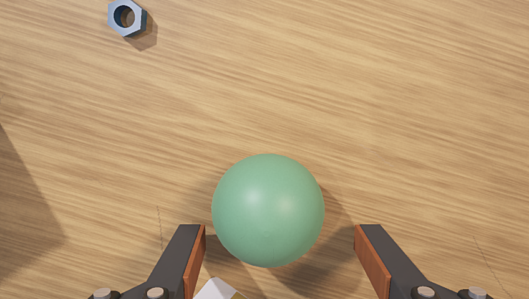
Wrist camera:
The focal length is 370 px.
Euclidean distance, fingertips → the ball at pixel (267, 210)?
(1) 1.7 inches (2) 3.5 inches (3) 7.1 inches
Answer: 1
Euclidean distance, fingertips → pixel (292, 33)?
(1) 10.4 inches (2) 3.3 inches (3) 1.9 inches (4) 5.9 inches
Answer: 2
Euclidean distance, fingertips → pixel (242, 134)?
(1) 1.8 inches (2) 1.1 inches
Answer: 1
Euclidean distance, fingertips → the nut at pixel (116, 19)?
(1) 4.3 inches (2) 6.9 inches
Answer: 1
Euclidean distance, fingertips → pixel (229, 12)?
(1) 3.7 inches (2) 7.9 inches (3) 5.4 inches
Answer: 1
